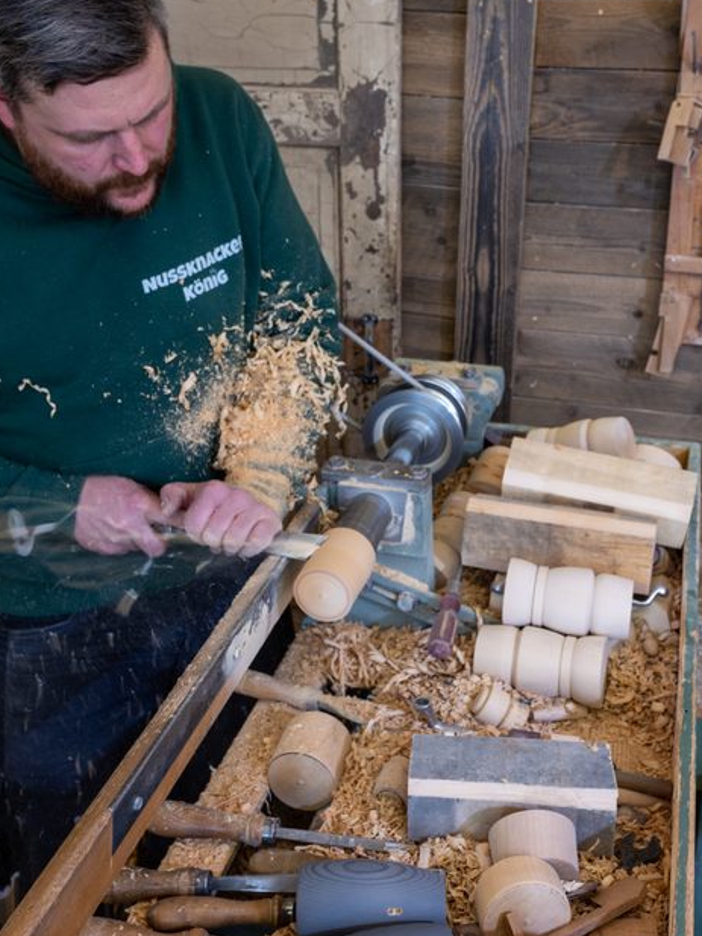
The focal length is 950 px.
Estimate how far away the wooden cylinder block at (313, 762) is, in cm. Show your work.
Edges: (329, 714), (290, 809)
Real size ≈ 14.7 cm
Apparent size = sqrt((329 - 290)^2 + (809 - 714)^2) = 103 px
Distance = focal length * real size / apparent size = 950 * 14.7 / 103 = 135.6 cm
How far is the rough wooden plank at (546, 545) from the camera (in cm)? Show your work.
Edges: (461, 528), (655, 556)
Real size ≈ 37.2 cm
Apparent size = sqrt((655 - 461)^2 + (556 - 528)^2) = 196 px
Distance = focal length * real size / apparent size = 950 * 37.2 / 196 = 180.3 cm
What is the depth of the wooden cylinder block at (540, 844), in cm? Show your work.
Edges: (488, 830), (578, 852)
Real size ≈ 11.7 cm
Apparent size = sqrt((578 - 488)^2 + (852 - 830)^2) = 93 px
Distance = focal length * real size / apparent size = 950 * 11.7 / 93 = 119.5 cm
